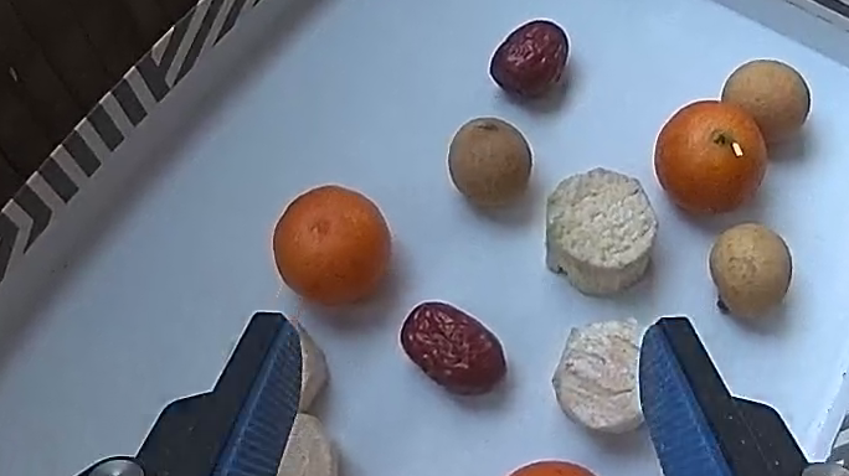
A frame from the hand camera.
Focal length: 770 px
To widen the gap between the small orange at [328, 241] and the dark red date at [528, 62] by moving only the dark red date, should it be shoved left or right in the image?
Right.

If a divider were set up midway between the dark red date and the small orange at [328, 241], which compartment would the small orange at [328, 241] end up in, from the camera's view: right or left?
Left.

